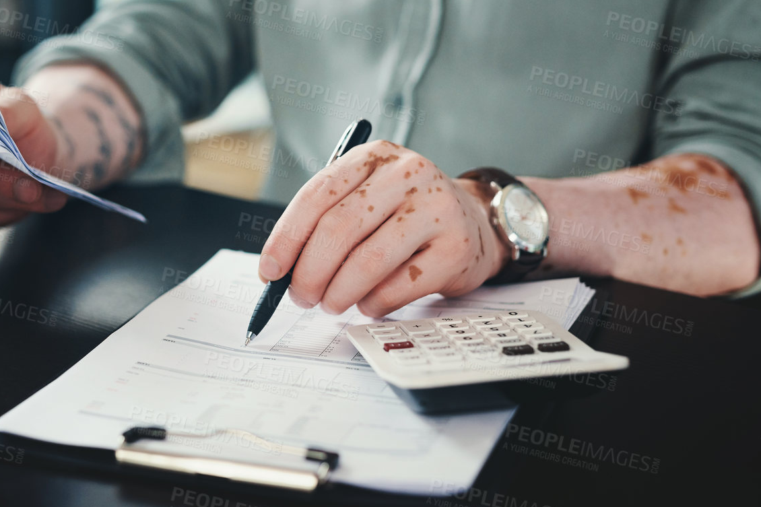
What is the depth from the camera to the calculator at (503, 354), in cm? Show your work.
Edges: (386, 381), (627, 358)
Real size across the line of sight ≈ 14.1 cm
Apparent size = √((627 − 386)² + (381 − 358)²) = 242 px
Focal length ≈ 830 px
Distance = focal length × real size ÷ apparent size = 830 × 14.1 ÷ 242 = 48.4 cm
